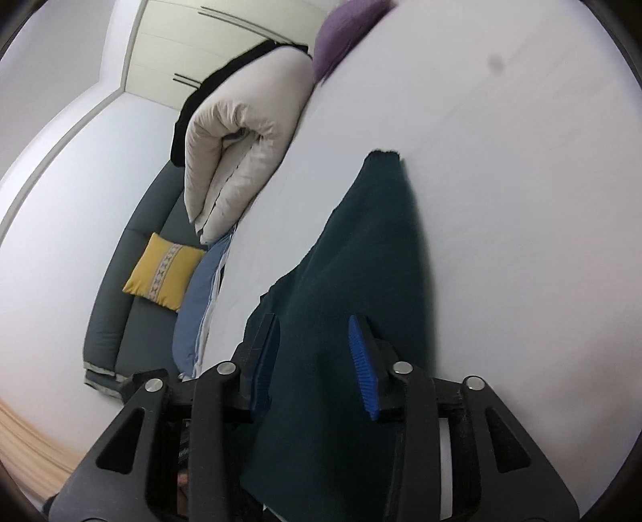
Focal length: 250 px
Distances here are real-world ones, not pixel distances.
Distance between the spot at [172, 441] and the spot at [150, 287] please
=> 176.4 cm
Please tell me the depth of the spot at [150, 287] as seen from the camera.
=> 143.8 cm
What's the length of the vector from the spot at [490, 414] to the spot at [107, 282]?
=> 214.0 cm
is the spot at [172, 441] nearer to camera compared to the spot at [107, 282]
=> yes
I'd like the distance from the camera to the spot at [246, 399].
=> 7.6 cm
Less than 8.8 cm from the camera: is that where the spot at [391, 335] is?
=> no
64 cm — is the spot at [116, 315] closer than that to the camera?
=> no
So how far away from us is the spot at [490, 414] in this picture?
=> 6.0 cm
